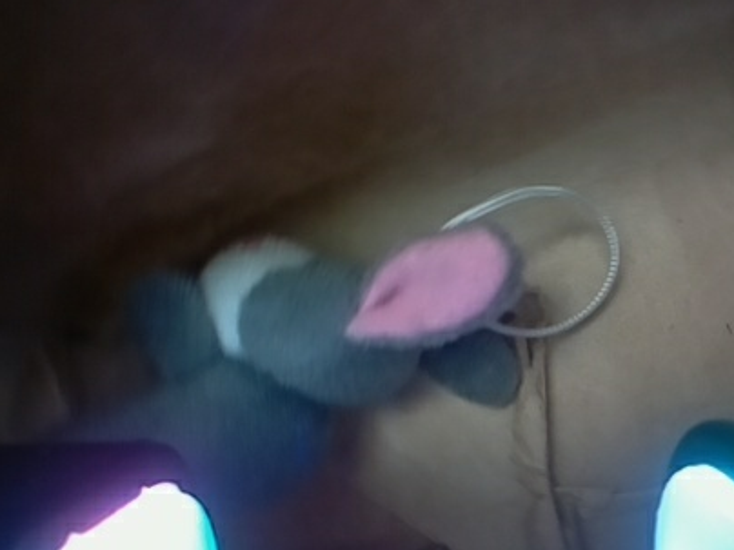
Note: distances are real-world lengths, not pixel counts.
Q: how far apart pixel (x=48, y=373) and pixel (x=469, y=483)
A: 3.3 inches.
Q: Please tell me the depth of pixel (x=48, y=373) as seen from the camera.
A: 4.6 inches.
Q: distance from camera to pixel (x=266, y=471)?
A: 4.0 inches.
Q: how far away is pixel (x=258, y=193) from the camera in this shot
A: 4.7 inches.
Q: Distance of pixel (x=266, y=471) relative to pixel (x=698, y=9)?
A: 4.2 inches.
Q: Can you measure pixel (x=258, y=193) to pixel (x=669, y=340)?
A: 3.3 inches.
